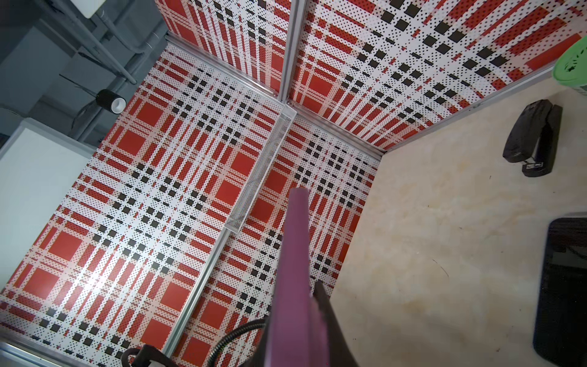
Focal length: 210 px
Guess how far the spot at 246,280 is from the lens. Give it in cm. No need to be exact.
Looks like 73 centimeters.
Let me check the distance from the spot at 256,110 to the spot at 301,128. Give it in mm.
Just about 193 millimeters.
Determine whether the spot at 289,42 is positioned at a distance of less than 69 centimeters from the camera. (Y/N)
Y.
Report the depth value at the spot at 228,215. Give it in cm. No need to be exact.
Somewhere near 75 centimeters.
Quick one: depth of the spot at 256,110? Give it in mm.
Approximately 822 millimeters.
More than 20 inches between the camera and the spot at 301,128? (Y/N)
Y.
